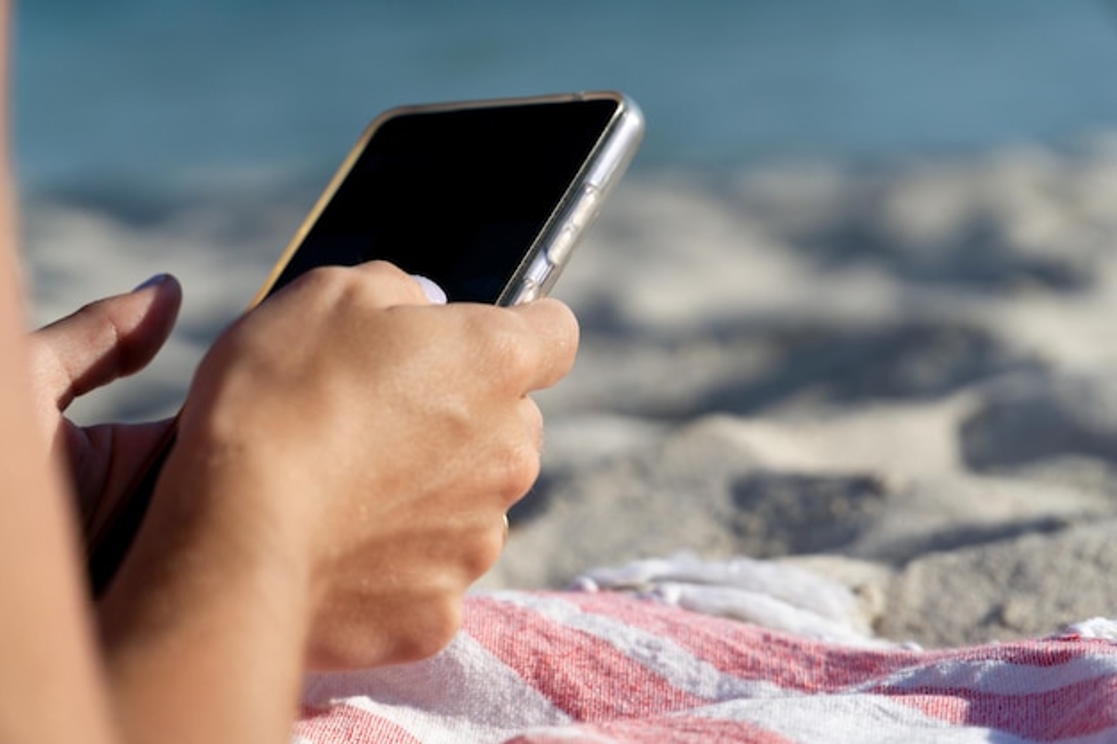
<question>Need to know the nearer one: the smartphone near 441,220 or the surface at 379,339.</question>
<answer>The surface at 379,339</answer>
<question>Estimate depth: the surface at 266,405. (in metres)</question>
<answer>0.343 m</answer>
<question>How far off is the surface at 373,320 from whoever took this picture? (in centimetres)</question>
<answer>36.4 cm</answer>
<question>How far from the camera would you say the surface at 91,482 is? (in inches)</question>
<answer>16.4 in</answer>
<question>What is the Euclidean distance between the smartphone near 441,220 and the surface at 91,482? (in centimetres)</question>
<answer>9.5 cm</answer>
